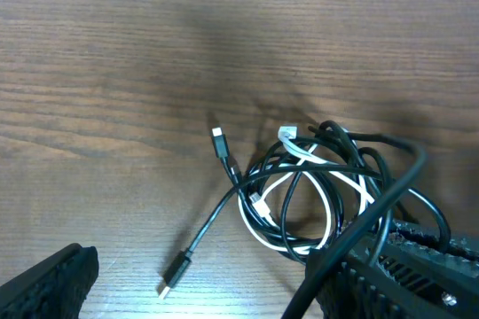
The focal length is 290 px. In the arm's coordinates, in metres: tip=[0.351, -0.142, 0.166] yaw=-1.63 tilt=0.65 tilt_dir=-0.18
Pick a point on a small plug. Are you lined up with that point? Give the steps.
Small plug: at (175, 273)
Going straight down, the gripper lands at: (185, 230)
Error right in the picture ~ -0.009 m
Error up in the picture ~ -0.038 m
Picture right, in the arm's axes = (cos(yaw), sin(yaw)) = (cos(-1.63), sin(-1.63)) = (-0.059, -0.998)
Picture up, in the arm's axes = (-sin(yaw), cos(yaw)) = (0.998, -0.059)
Move = error right * picture right + error up * picture up = -0.009 * (-0.059, -0.998) + (-0.038) * (0.998, -0.059) = (-0.037, 0.011) m
Goal = tip + move = (0.351, -0.142) + (-0.037, 0.011) = (0.314, -0.131) m
Distance to move = sqrt((-0.037)**2 + 0.011**2) = 0.039 m
Lined up (within 0.02 m)? 0.039 >= 0.02, so no
